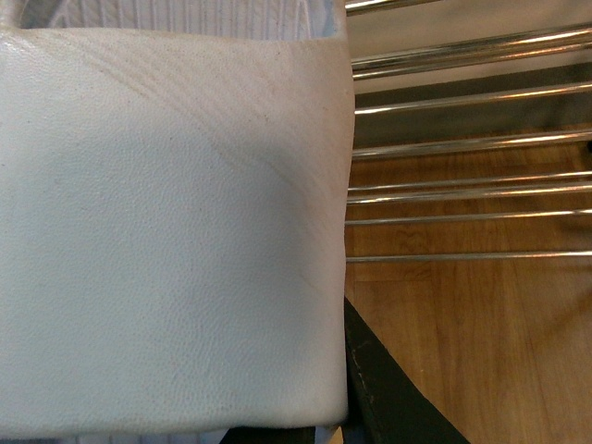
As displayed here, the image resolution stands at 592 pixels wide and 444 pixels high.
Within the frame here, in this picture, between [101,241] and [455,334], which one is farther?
[455,334]

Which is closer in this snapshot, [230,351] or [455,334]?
[230,351]

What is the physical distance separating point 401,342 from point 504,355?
0.418ft

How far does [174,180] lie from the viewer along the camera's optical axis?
0.210ft

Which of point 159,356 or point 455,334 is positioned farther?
point 455,334

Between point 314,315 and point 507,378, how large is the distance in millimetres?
498

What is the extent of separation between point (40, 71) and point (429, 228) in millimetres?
542

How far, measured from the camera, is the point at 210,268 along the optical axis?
63 mm

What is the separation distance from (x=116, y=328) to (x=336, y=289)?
4.1cm

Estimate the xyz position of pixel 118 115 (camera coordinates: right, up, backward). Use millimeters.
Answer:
(-31, 20, -65)

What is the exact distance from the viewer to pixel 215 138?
6.5 cm

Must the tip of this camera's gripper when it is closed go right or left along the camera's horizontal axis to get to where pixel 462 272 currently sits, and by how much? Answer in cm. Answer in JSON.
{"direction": "right", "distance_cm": 22.5}

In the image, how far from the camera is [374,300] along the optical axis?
1.722 ft

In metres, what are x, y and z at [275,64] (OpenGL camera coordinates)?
(-0.004, 0.030, -0.069)

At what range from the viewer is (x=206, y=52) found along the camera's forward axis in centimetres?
6.8

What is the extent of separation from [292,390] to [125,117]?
0.181ft

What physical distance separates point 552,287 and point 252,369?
55.5 centimetres

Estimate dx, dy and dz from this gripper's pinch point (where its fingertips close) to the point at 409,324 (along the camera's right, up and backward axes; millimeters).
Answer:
(147, -111, -403)

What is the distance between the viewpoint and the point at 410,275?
0.528 m

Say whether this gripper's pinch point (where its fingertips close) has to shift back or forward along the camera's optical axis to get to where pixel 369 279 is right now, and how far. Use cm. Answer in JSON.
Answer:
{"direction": "forward", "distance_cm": 43.7}

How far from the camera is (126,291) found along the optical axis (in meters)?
0.062

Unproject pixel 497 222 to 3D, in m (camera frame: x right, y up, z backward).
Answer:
(0.293, 0.006, -0.535)

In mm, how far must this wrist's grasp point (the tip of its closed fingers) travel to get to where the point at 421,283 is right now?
456

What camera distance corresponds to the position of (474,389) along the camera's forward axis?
456 millimetres

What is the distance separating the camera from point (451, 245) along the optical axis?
53.5 cm
